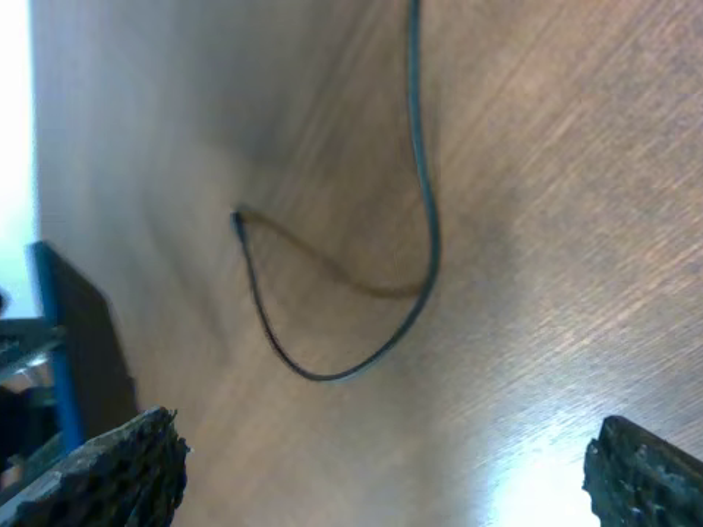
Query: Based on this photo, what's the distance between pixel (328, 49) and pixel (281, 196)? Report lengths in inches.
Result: 4.2 inches
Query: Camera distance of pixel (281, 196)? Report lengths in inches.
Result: 13.0 inches
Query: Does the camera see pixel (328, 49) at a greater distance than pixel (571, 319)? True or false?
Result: True
